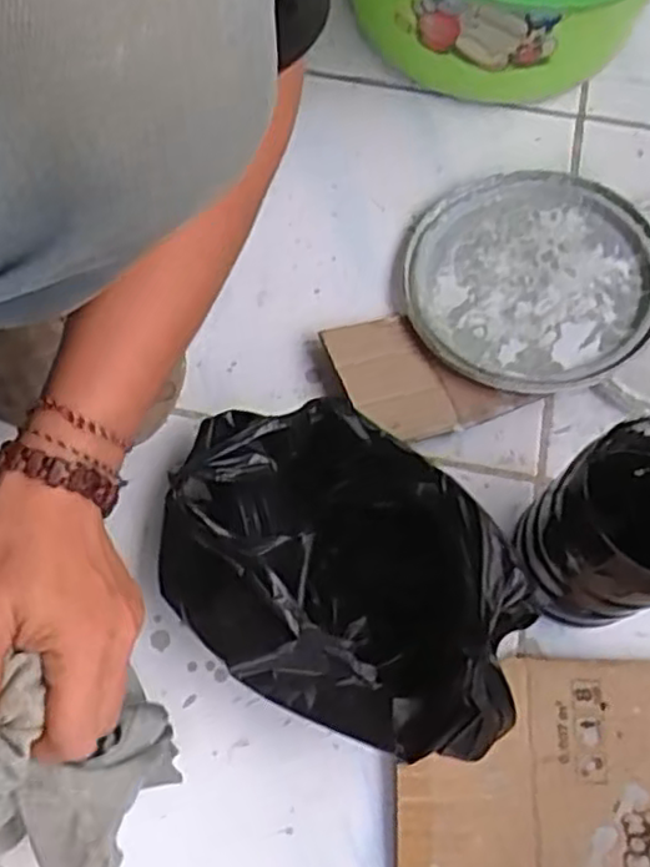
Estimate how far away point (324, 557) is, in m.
0.368
